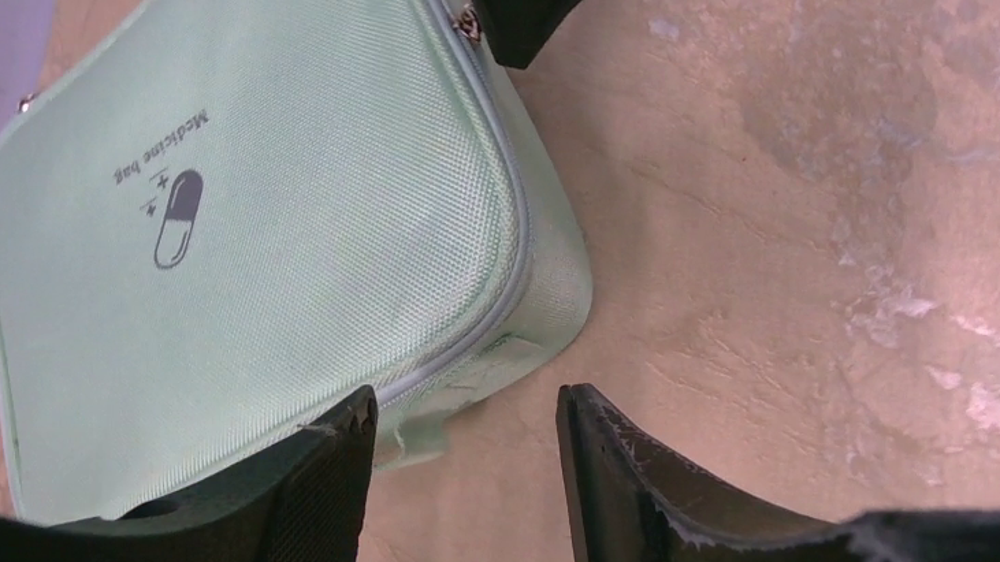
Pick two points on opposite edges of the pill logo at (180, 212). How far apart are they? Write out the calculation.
Actual span ~ 4.0 cm
Endpoints: (166, 269), (191, 169)
Apparent span = sqrt((191 - 166)**2 + (269 - 169)**2) = 103 px
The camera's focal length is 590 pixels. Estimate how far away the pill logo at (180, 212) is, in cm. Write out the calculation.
Depth = focal length * actual span / apparent span = 590 * 4.0 / 103 = 22.9 cm
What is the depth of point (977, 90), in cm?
20.4
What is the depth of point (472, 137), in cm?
17.9
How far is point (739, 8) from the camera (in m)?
0.24
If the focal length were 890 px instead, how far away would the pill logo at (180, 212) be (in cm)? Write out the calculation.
Depth = focal length * actual span / apparent span = 890 * 4.0 / 103 = 34.6 cm
